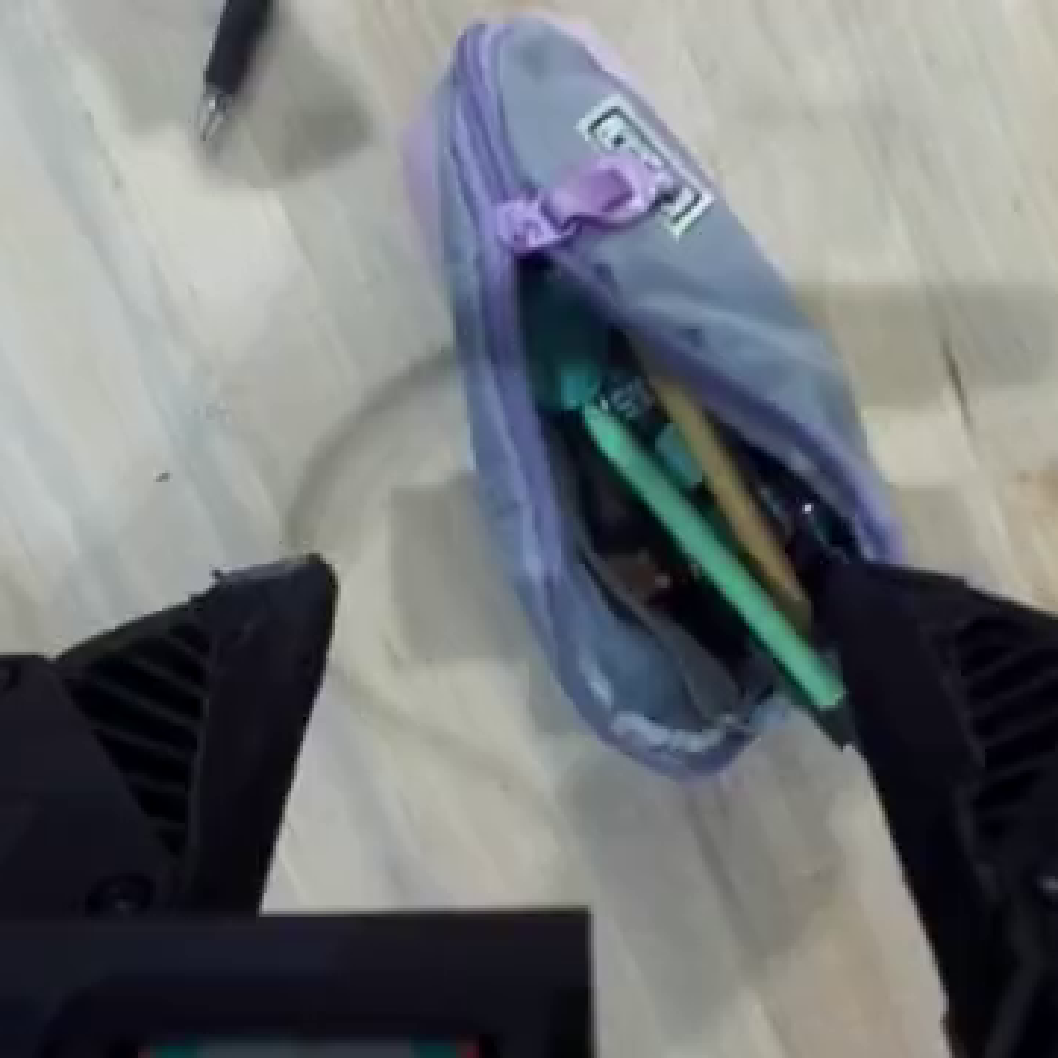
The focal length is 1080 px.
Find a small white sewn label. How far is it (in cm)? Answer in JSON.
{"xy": [615, 130], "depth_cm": 28.5}
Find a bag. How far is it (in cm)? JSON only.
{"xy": [583, 230], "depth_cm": 25.1}
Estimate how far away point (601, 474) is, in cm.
33.6
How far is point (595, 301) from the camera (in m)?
0.258
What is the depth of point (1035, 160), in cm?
33.2
